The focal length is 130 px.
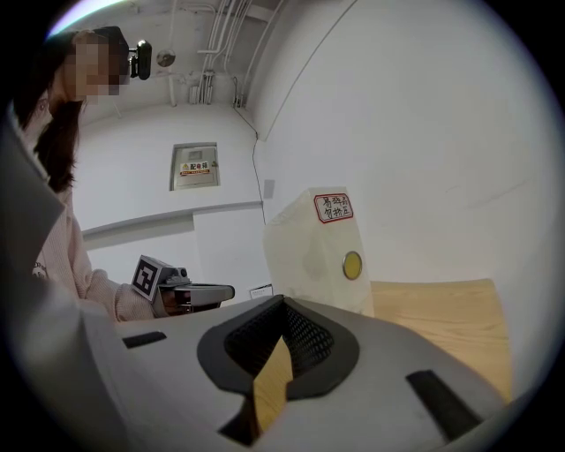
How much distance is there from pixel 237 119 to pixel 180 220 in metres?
1.40

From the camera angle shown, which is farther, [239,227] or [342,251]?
[239,227]

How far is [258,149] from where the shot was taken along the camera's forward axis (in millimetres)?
1300

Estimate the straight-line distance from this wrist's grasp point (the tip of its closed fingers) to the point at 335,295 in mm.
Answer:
60

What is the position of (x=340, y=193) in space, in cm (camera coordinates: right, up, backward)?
(6.3, 3.7, -13.9)

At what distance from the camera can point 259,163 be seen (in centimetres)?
128.5

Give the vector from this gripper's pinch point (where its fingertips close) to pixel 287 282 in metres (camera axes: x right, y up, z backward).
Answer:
(0.013, -0.035, -0.096)

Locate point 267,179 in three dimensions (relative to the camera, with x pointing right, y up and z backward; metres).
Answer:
(-0.151, 0.443, -1.199)

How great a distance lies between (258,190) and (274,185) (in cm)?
16.5

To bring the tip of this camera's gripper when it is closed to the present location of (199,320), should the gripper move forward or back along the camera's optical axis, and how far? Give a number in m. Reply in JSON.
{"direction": "back", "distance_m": 0.041}

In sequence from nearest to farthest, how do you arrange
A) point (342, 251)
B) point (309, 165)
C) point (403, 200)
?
point (342, 251) → point (403, 200) → point (309, 165)

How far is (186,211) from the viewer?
3.249ft

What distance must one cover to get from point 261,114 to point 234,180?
852 mm

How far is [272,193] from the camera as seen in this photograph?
1.23 m

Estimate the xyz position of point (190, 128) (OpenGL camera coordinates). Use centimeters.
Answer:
(-104.7, 111.2, -112.0)

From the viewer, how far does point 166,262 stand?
901 millimetres

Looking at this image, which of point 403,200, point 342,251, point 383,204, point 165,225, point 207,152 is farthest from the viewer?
point 207,152

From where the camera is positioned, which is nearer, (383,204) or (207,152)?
(383,204)

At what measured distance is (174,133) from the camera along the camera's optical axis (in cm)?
103.5

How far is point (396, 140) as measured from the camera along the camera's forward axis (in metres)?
0.35

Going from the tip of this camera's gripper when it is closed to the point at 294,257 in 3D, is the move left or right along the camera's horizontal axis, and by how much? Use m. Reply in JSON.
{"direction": "right", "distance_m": 0.021}

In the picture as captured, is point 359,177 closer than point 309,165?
Yes

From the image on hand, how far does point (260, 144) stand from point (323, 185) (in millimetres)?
991

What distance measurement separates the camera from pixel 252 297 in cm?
105.1

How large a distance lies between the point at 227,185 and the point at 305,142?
0.78 m

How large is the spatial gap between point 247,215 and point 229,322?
3.841 feet

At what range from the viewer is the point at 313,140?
0.72 m
